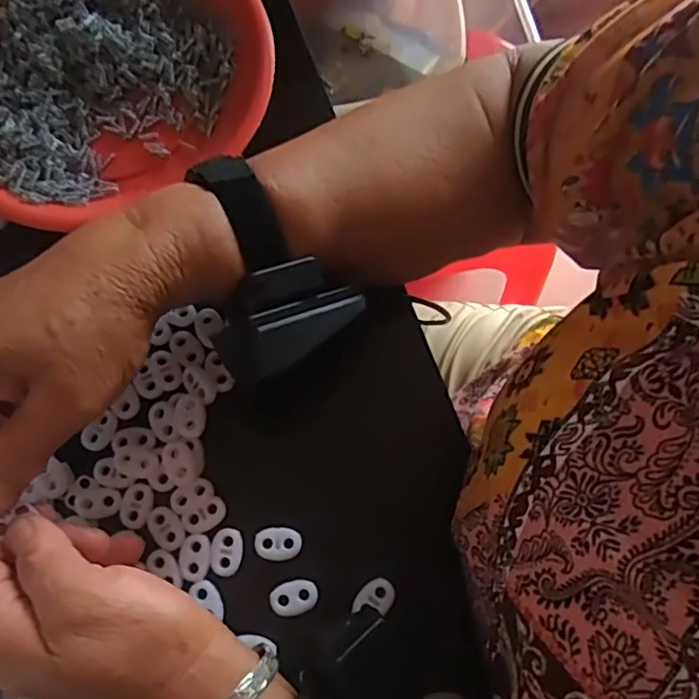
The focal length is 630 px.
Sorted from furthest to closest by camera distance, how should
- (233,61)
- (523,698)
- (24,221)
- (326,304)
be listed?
1. (233,61)
2. (24,221)
3. (326,304)
4. (523,698)

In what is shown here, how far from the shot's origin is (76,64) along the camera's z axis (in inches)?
14.43

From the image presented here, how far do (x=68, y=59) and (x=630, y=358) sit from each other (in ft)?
1.120

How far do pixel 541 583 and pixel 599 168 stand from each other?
155 mm

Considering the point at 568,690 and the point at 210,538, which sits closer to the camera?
the point at 568,690

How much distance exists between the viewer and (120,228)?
247mm

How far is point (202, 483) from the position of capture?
0.993 ft

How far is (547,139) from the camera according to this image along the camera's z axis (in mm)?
277

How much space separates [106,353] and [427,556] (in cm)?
24.7

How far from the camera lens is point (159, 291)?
24.8 centimetres

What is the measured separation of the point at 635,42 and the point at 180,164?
230 millimetres

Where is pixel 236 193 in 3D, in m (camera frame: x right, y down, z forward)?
(-0.048, -0.065, 0.269)

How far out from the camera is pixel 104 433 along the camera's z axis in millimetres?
311

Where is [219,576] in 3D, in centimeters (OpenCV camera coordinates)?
(-6.3, 11.0, 29.0)

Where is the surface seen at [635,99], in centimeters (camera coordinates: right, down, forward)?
(9.8, -8.5, 23.3)

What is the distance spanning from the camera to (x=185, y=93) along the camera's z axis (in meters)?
0.371

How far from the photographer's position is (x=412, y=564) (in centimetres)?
39.0

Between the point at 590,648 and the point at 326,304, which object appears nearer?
the point at 590,648

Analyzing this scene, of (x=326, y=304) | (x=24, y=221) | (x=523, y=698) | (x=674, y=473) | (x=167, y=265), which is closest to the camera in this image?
(x=674, y=473)

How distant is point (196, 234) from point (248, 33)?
6.76 inches

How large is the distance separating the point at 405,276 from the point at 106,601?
20.9cm

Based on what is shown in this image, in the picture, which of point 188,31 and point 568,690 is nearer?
point 568,690

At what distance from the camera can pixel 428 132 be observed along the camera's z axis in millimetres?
295
